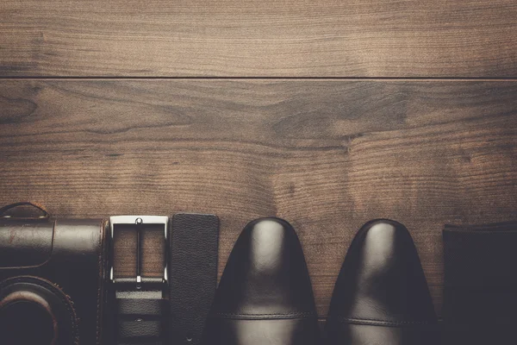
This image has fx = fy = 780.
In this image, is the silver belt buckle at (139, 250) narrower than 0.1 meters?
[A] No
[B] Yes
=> [B] Yes
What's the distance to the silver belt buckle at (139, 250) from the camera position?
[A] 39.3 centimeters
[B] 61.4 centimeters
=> [B] 61.4 centimeters
